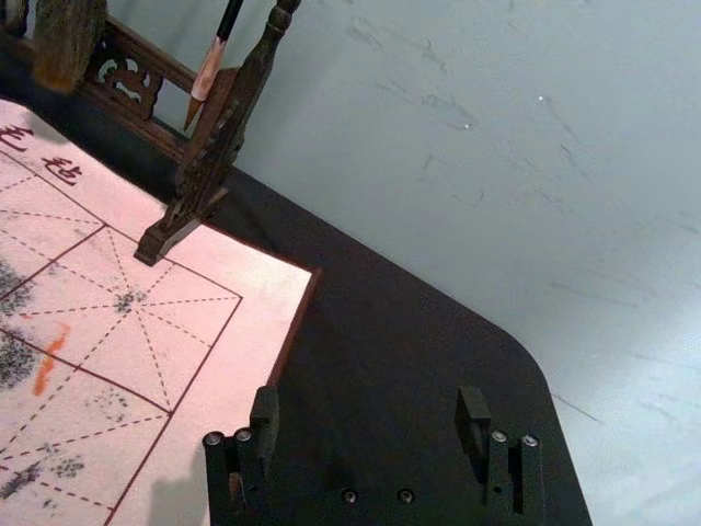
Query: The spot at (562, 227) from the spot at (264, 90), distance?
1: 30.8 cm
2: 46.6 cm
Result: 1
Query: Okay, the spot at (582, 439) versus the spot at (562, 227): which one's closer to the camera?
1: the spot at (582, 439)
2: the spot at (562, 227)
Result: 2
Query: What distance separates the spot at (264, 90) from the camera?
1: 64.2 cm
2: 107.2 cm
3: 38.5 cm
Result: 3
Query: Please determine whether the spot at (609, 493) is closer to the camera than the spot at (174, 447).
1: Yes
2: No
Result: 2
